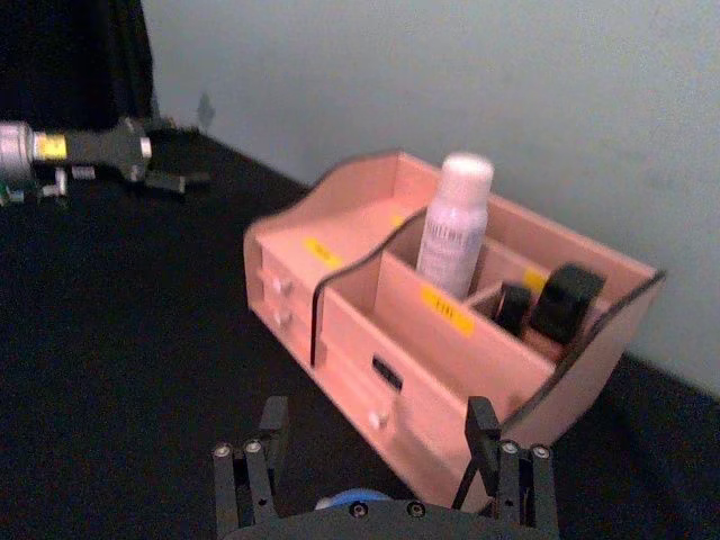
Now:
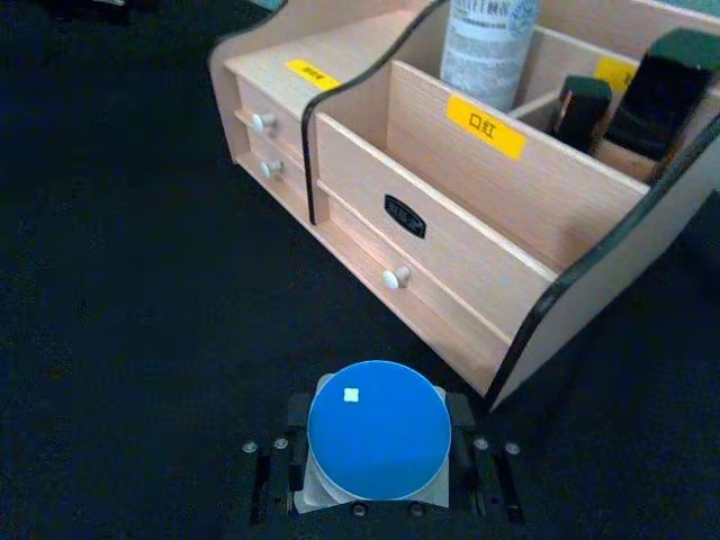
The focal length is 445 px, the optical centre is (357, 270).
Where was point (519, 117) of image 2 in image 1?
[471, 305]
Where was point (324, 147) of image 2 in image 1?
[328, 313]
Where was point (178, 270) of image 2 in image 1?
[198, 399]
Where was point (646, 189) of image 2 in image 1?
[554, 366]
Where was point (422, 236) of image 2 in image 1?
[399, 389]
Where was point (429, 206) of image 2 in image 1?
[405, 368]
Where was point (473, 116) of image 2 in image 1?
[438, 301]
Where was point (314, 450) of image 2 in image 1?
out of view
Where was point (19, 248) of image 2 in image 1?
[65, 369]
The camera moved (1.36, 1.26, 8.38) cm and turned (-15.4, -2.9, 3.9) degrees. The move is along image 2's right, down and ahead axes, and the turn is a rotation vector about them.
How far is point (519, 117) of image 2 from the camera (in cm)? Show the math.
In image 1: (471, 305)
Lens distortion: small
Without the rotation = (471, 305) rotated by (15.4, 2.9, -3.9) degrees = (496, 175)
Shift in y = 175 − 117 = 58 px
Pixels from centre = 175 − 270 = -95 px
Depth = (focal length × move down − pixels from centre × move ahead) ÷ shift = (445 × 1.26 − (-95) × 8.38) ÷ 58 = (560.7 − (-796.1)) ÷ 58 = 1356.8 ÷ 58 = 23.4 cm
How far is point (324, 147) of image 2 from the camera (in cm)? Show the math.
In image 1: (328, 313)
Lens distortion: small
Without the rotation = (328, 313) rotated by (15.4, 2.9, -3.9) degrees = (349, 194)
Shift in y = 194 − 147 = 47 px
Pixels from centre = 194 − 270 = -76 px
Depth = (focal length × move down − pixels from centre × move ahead) ÷ shift = (445 × 1.26 − (-76) × 8.38) ÷ 47 = (560.7 − (-636.88)) ÷ 47 = 1197.58 ÷ 47 = 25.5 cm
